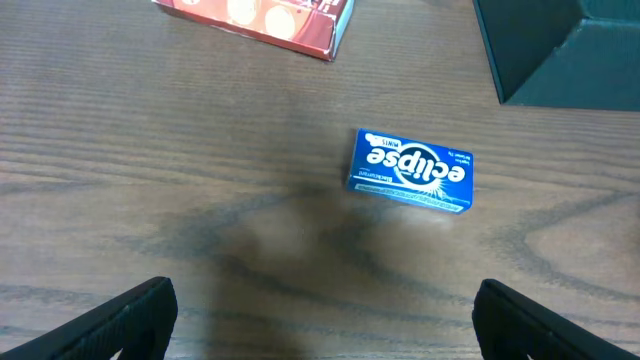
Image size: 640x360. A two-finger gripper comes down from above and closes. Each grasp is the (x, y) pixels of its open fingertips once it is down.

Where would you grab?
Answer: [[364, 219], [392, 127]]

